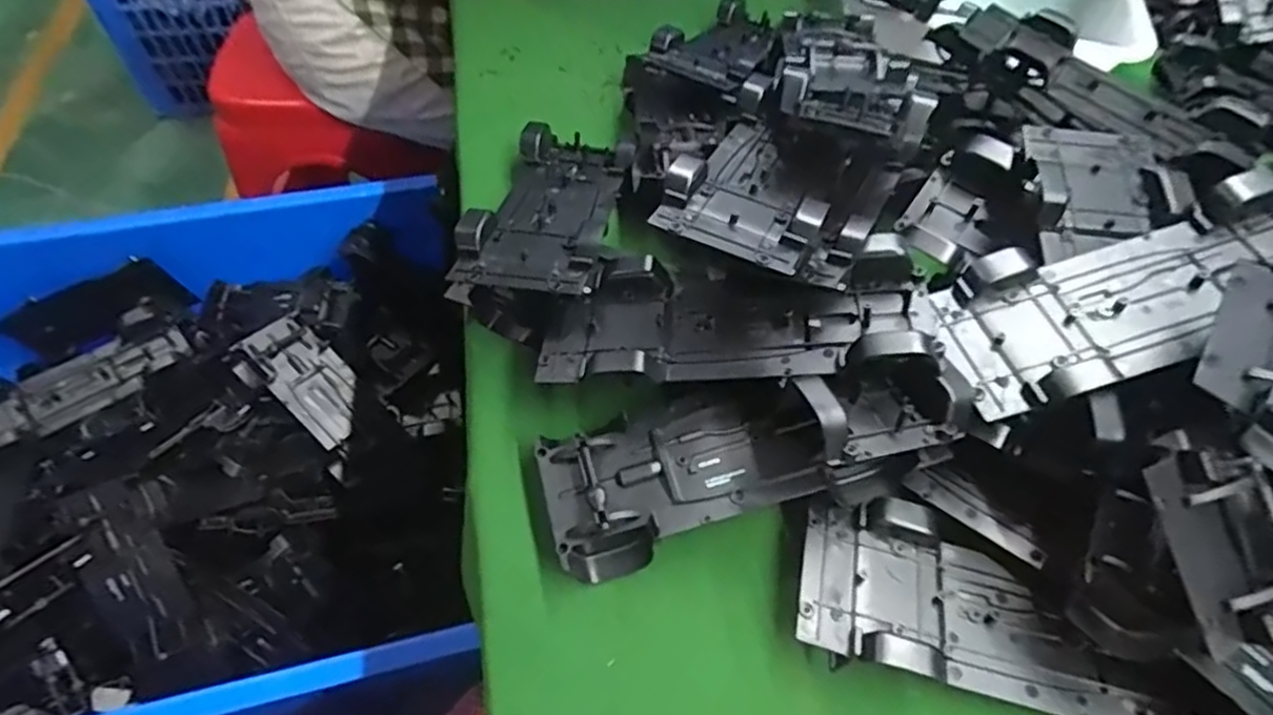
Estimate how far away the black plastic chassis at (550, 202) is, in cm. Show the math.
Edge pixels: (449, 296), (630, 147)
Physical span ≈ 14.3 cm
Span in pixels = √((630 - 449)² + (296 - 147)²) = 234 px
Focal length ≈ 680 px
Depth = focal length × physical span / span in pixels = 680 × 14.3 / 234 = 41.6 cm
